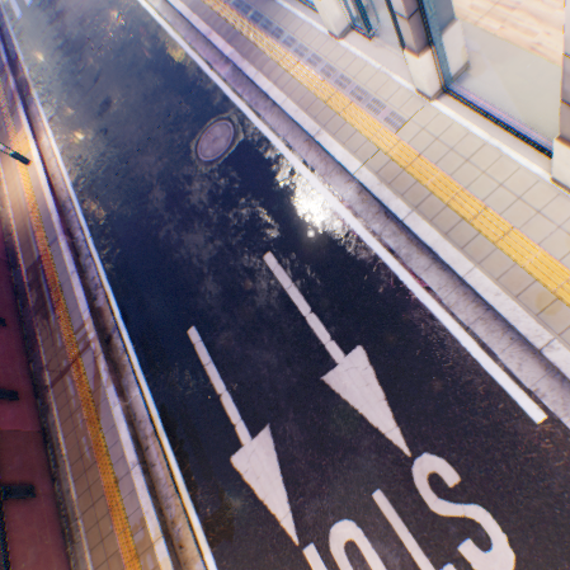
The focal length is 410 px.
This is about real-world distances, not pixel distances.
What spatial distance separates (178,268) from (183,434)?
139 inches

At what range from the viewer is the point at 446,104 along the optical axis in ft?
21.7

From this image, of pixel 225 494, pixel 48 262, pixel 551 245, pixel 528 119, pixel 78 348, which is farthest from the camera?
pixel 48 262

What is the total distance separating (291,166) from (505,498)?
673cm

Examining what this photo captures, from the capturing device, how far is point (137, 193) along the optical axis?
11.0 metres

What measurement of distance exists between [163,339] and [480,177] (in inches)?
258

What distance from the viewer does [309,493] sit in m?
5.65

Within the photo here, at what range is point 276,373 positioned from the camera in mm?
6737

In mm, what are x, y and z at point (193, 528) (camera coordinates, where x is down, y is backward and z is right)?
(4023, -6490, -1484)

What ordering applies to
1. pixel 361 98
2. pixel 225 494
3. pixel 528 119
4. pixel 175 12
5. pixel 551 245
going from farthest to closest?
pixel 175 12 > pixel 361 98 > pixel 225 494 > pixel 528 119 > pixel 551 245

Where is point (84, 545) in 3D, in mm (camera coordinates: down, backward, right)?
(4756, -7362, -3614)

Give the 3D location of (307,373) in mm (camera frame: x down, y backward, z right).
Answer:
(1446, -6406, 389)

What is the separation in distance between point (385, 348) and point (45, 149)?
14.1m

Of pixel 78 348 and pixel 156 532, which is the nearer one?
pixel 156 532

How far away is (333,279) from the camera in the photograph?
681cm

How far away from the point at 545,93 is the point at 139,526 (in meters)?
9.33

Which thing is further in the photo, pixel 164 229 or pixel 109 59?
pixel 109 59

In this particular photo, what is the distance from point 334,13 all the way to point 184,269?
18.8ft

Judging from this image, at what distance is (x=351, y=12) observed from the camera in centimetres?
831

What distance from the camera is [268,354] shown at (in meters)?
6.96

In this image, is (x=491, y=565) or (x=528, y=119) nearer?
(x=491, y=565)

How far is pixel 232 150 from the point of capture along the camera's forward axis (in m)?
9.54

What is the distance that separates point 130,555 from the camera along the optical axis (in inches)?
265
